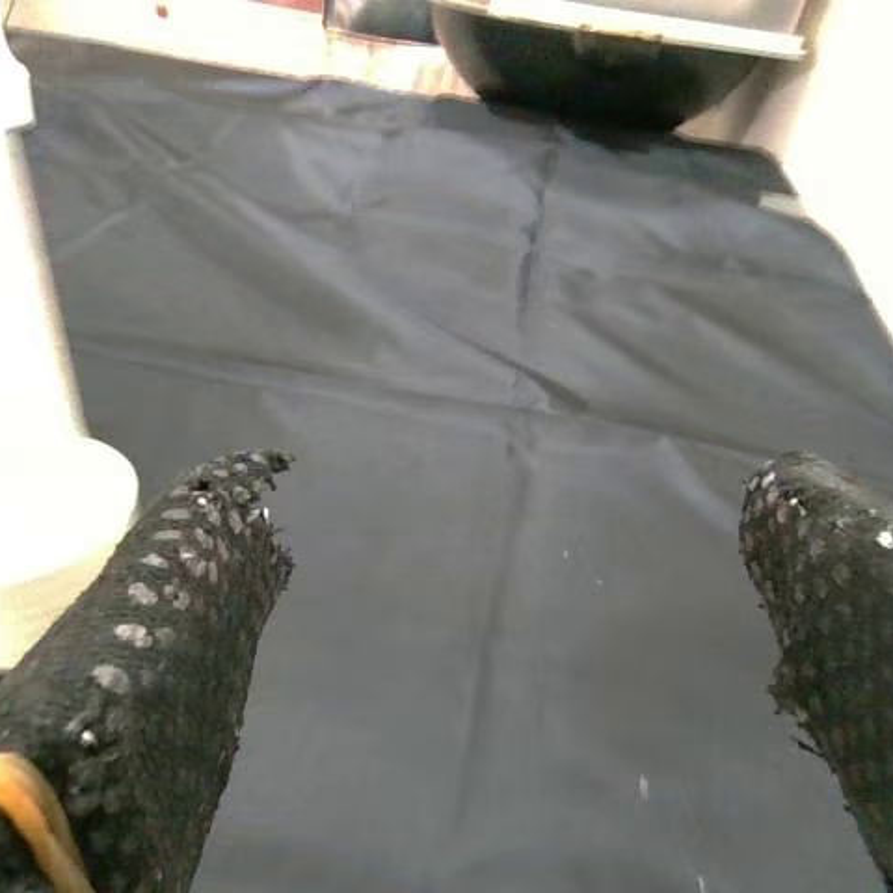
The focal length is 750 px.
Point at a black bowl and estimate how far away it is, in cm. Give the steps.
Pixel: (583, 75)
Edge pixels: (447, 50), (724, 97)
Span in the image = sqrt((724 - 447)^2 + (97 - 50)^2) = 281 px
True span: about 30.7 cm
Distance from the camera = focal length * true span / span in the image = 750 * 30.7 / 281 = 81.9 cm
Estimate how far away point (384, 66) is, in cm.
111.4
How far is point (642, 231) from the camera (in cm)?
54.4
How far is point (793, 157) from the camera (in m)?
0.701
